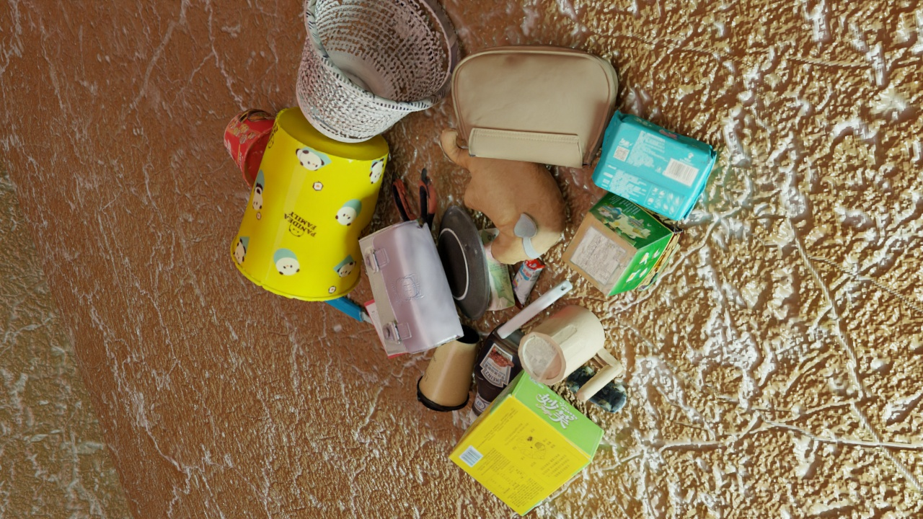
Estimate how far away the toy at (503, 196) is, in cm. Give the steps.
Opposite edges: (448, 128), (516, 262)
Actual size across the line of sight ≈ 21.1 cm
Size in pixels = √((516 − 448)² + (262 − 128)²) = 150 px
Focal length ≈ 660 px
Depth = focal length × actual size / size in pixels = 660 × 21.1 / 150 = 92.8 cm
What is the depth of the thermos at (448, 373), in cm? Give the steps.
Opposite edges: (463, 324), (446, 411)
Actual size across the line of sight ≈ 14.9 cm
Size in pixels = √((463 − 446)² + (411 − 324)²) = 89 px
Depth = focal length × actual size / size in pixels = 660 × 14.9 / 89 = 110.5 cm
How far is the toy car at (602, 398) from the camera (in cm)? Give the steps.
Opposite edges: (570, 373), (625, 403)
Actual size across the line of sight ≈ 9.1 cm
Size in pixels = √((625 − 570)² + (403 − 373)²) = 63 px
Depth = focal length × actual size / size in pixels = 660 × 9.1 / 63 = 95.3 cm
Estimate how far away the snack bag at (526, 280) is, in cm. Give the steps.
Opposite edges: (539, 258), (517, 300)
Actual size across the line of sight ≈ 7.1 cm
Size in pixels = √((539 − 517)² + (300 − 258)²) = 47 px
Depth = focal length × actual size / size in pixels = 660 × 7.1 / 47 = 99.7 cm
